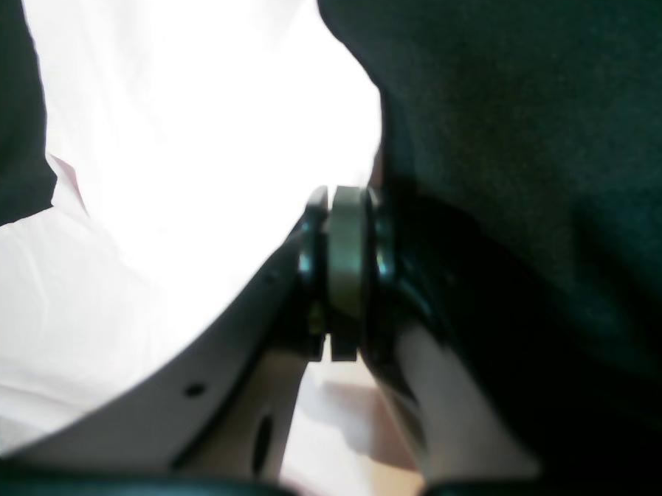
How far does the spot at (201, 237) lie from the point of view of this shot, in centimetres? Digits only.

18.4

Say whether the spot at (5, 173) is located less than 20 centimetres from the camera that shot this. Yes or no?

no

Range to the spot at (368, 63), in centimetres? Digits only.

12.3

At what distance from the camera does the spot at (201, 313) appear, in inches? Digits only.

7.7

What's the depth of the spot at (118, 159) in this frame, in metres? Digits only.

0.205

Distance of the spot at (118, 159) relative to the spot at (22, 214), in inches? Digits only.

4.8

